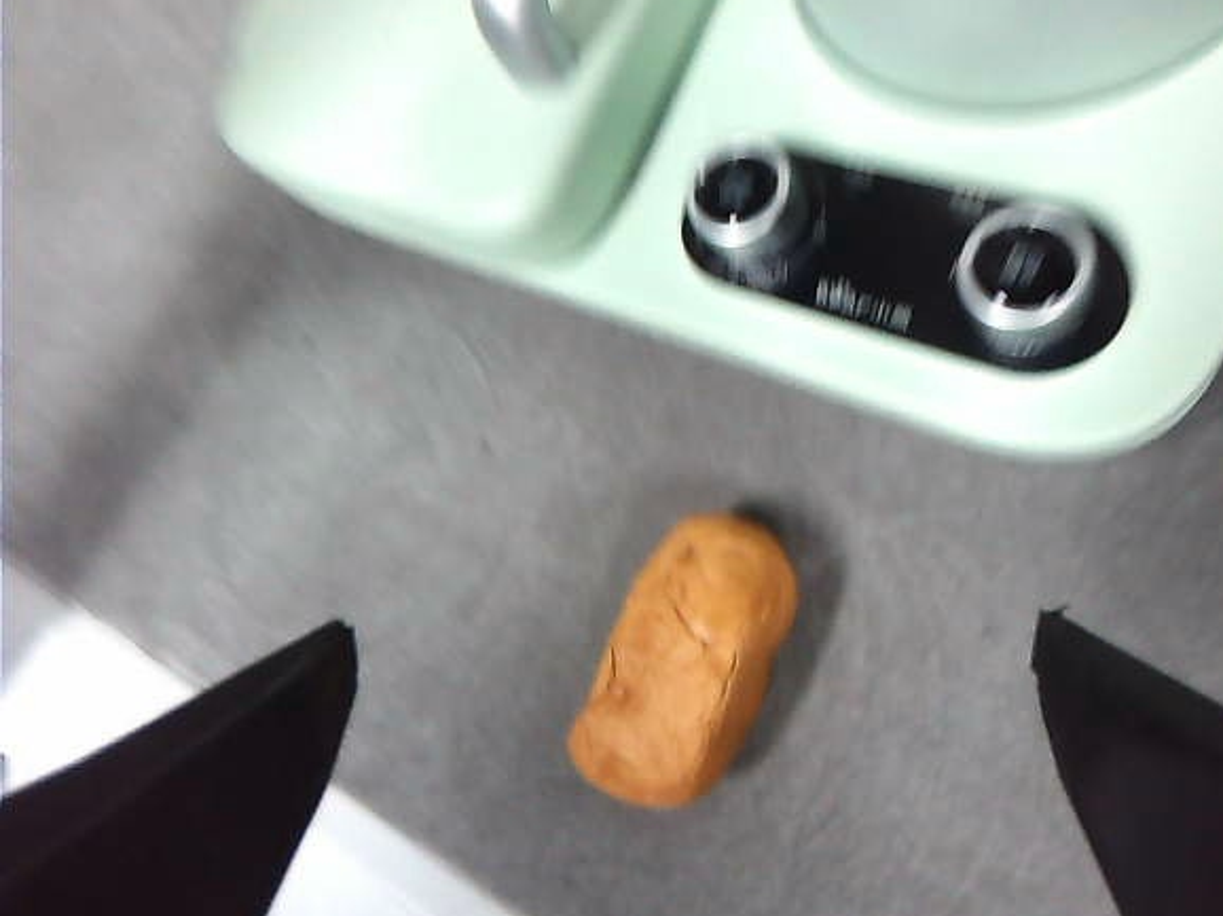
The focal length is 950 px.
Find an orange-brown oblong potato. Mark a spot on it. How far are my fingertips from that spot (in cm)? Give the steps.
Where the fingertips would meet: pixel (701, 649), depth ≈ 12.3 cm
Orange-brown oblong potato: pixel (707, 614), depth ≈ 28.2 cm
Forward = object depth - fingertip depth = 28.2 - 12.3 = 15.9 cm
Right of the fingertips ≈ 0.3 cm
Down from the fingertips ≈ 2.8 cm
Distance = √(forward² + right² + down²) = √(15.9² + 0.3² + 2.8²) = 16.1 cm
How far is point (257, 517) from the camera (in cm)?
41.4
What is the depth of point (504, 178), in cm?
29.9
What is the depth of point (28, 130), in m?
0.547
